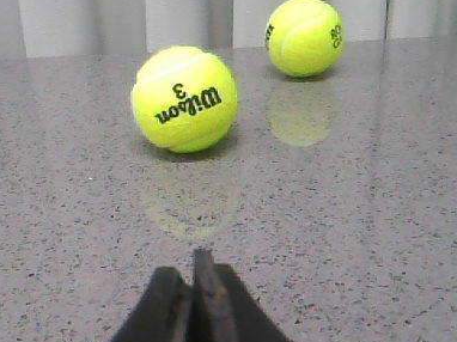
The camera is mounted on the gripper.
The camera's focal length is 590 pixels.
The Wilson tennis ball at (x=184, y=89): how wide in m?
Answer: 0.07
